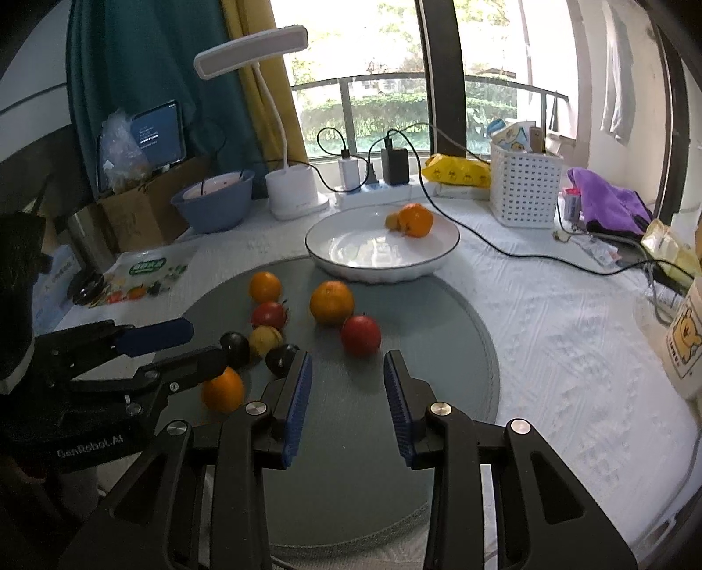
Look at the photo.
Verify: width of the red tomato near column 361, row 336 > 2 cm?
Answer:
Yes.
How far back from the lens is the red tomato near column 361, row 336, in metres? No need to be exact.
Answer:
0.19 m.
